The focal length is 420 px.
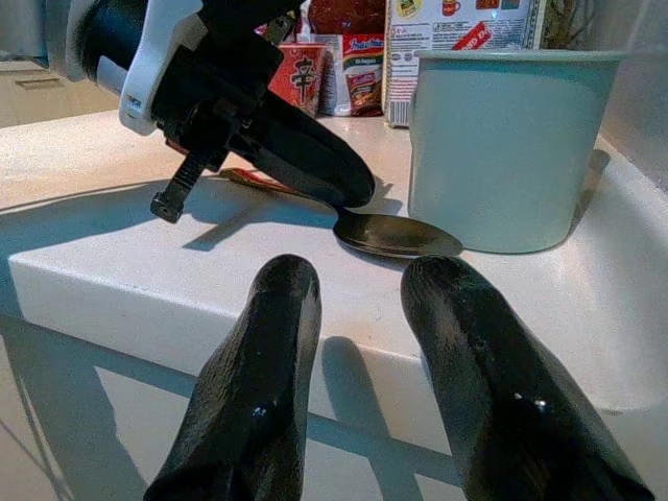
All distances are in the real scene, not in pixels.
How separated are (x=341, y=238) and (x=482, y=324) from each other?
119mm

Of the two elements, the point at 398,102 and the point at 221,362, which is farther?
the point at 398,102

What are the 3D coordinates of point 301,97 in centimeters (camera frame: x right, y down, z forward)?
(-3.6, -17.3, 49.7)

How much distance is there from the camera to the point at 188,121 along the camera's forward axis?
17.5 cm

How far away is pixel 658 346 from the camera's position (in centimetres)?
11.0

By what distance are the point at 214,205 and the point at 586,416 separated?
0.215 meters

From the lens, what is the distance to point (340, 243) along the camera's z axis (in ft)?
0.633

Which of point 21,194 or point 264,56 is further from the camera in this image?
point 21,194

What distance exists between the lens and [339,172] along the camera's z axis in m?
0.203

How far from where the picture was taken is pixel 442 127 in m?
0.179

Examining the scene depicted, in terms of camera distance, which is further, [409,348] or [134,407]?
[134,407]

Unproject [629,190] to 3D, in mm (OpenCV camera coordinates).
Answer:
(121, -22, 171)

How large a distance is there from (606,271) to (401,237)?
77mm

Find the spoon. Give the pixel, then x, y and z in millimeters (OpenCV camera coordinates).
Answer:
(397, 235), at (28, -4, 181)

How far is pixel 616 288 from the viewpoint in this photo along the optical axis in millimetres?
142

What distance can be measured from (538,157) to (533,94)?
24 millimetres

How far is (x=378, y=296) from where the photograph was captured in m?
0.151

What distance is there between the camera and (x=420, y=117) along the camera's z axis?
193 mm
